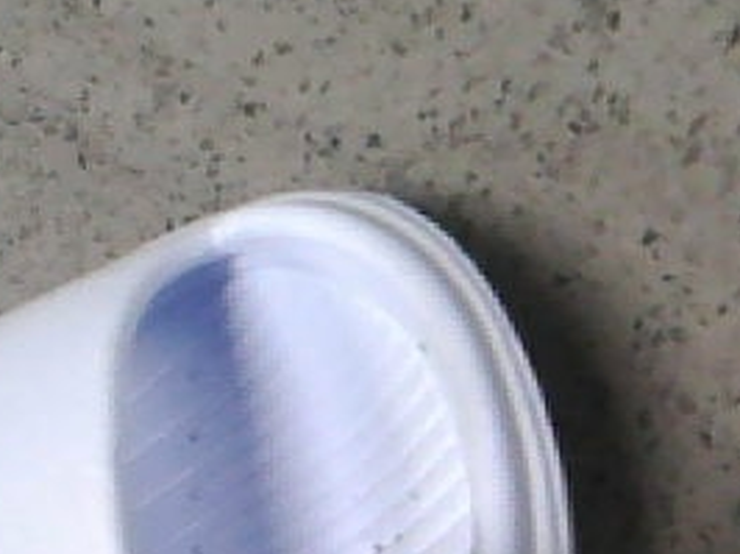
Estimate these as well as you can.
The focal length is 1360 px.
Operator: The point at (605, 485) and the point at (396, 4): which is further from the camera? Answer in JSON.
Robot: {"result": "point at (396, 4)"}
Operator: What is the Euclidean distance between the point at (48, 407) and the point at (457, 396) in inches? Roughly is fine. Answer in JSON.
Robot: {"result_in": 2}
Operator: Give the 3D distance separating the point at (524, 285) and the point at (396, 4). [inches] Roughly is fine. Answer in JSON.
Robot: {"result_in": 2}
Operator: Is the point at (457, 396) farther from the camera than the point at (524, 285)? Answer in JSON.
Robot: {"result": false}
